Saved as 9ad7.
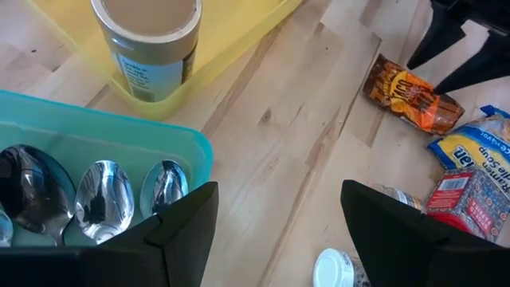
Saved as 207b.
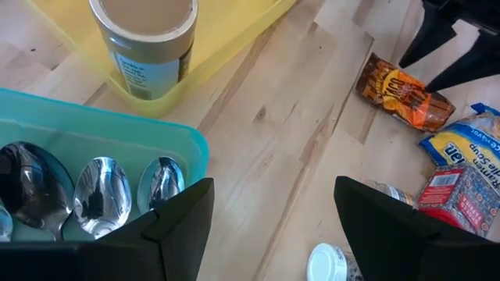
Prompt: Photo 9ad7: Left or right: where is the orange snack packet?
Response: Right.

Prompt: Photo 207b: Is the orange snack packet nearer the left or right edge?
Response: Right.

